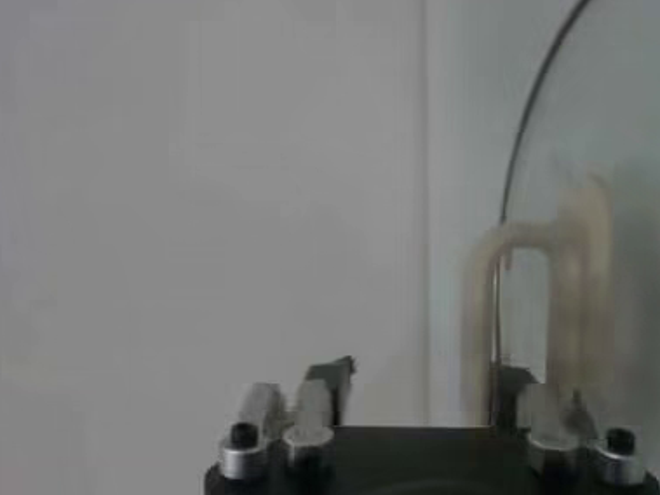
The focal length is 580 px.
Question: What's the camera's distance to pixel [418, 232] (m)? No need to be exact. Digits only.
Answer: 0.52

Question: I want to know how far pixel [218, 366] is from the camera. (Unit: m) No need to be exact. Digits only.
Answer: 0.53

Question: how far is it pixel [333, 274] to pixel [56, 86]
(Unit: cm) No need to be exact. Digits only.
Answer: 29

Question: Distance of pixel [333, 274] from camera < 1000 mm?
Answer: Yes.

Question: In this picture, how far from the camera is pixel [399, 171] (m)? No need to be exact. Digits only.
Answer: 0.53

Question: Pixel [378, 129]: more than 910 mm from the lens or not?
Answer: No.

